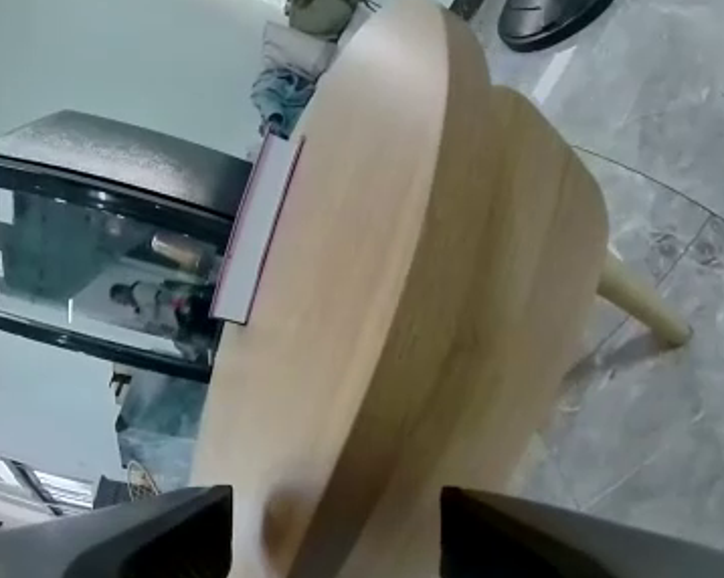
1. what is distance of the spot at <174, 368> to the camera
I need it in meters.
approx. 0.586 meters
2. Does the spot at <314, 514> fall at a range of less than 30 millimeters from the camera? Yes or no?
no
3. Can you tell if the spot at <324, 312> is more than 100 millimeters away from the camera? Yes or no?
no
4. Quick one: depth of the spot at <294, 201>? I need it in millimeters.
approx. 191 millimeters
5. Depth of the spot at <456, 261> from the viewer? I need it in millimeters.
approx. 59 millimeters
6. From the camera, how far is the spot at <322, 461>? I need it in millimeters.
approx. 58 millimeters
